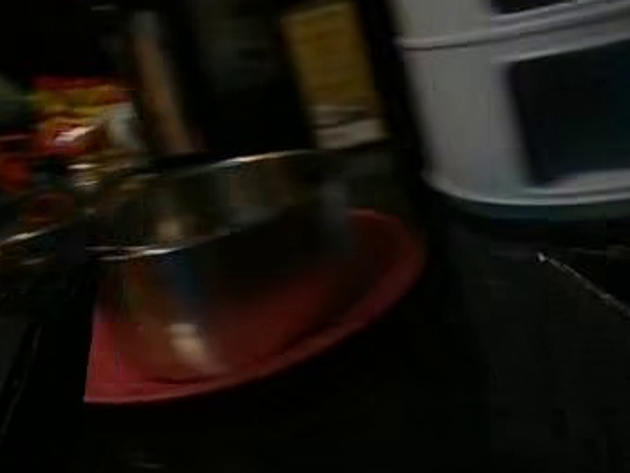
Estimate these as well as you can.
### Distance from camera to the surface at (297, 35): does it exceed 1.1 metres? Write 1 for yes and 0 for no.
0

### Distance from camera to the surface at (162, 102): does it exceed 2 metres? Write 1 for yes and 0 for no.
0

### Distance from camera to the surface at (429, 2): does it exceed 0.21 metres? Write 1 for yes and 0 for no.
1

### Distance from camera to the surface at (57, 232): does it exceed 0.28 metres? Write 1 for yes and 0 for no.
1

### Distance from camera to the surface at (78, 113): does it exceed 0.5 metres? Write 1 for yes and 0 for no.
1

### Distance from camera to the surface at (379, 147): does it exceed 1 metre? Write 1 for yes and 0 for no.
0

